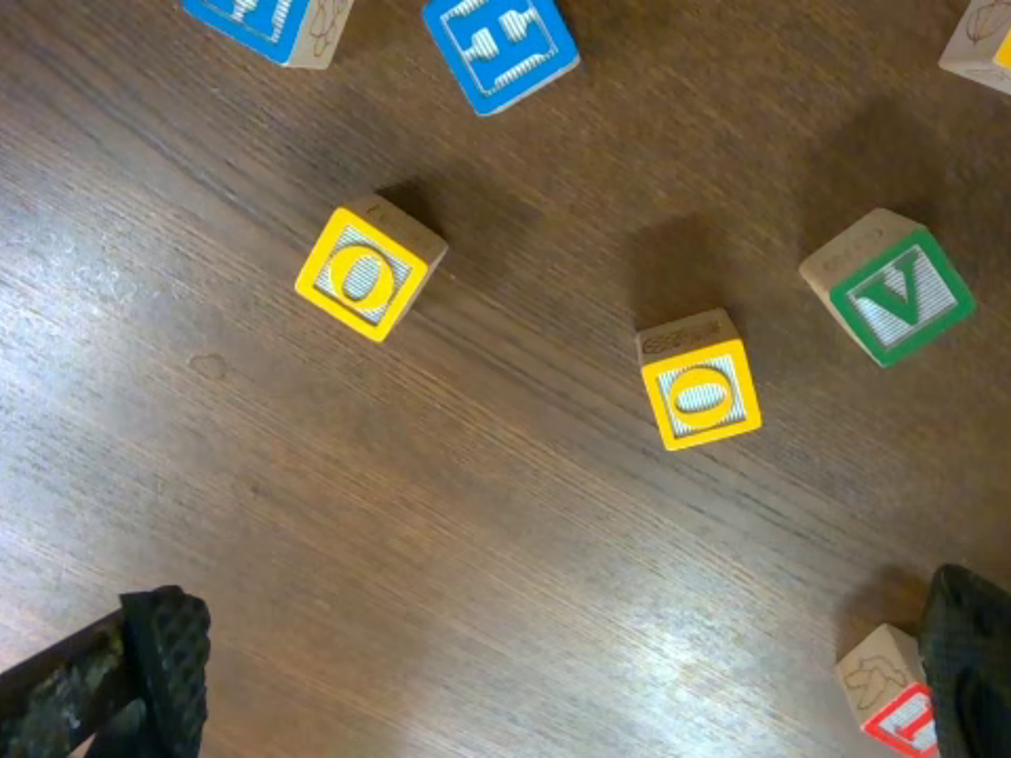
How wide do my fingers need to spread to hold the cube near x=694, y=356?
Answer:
3.0 cm
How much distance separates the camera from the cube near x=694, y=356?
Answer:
19.9 cm
